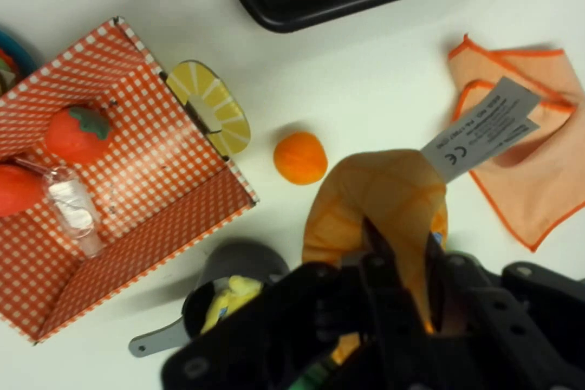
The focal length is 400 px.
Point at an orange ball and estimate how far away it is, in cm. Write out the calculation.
Pixel: (301, 158)
Edge pixels: (291, 133), (308, 184)
Span in the image = √((308 − 291)² + (184 − 133)²) = 54 px
Actual span ≈ 5.6 cm
Distance = focal length × actual span / span in the image = 400 × 5.6 / 54 = 41.5 cm
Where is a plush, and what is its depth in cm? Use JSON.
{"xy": [391, 189], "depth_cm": 15.7}
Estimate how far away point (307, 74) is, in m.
0.412
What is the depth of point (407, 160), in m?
0.169
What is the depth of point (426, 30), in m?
0.409
